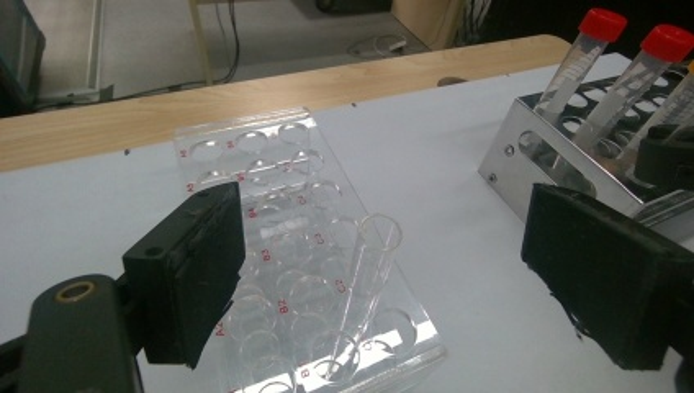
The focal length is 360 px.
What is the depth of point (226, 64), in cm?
161.5
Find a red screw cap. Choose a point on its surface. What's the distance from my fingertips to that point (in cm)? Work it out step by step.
Where the fingertips would meet: pixel (379, 216), depth ~ 11.2 cm
Red screw cap: pixel (668, 43), depth ~ 18.5 cm
Forward = object depth - fingertip depth = 18.5 - 11.2 = 7.3 cm
Right of the fingertips ~ 15.9 cm
Down from the fingertips ~ -8.7 cm
Distance = sqrt(forward**2 + right**2 + down**2) = sqrt(7.3**2 + 15.9**2 + (-8.7)**2) = 19.5 cm
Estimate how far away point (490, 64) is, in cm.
46.8
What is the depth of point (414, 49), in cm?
188.6
